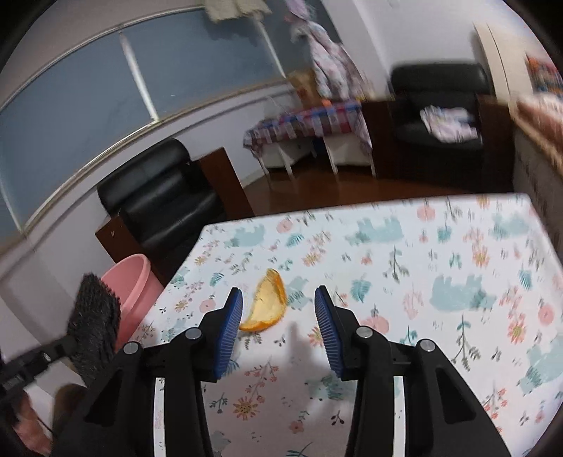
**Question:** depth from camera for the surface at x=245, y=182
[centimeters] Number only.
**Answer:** 218.0

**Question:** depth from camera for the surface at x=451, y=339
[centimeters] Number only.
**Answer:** 10.6

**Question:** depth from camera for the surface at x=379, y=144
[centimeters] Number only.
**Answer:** 114.4

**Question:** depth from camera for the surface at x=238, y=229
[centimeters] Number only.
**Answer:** 33.0

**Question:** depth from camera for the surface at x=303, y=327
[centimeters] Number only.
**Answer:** 17.2

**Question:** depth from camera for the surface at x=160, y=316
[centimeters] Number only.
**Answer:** 23.7

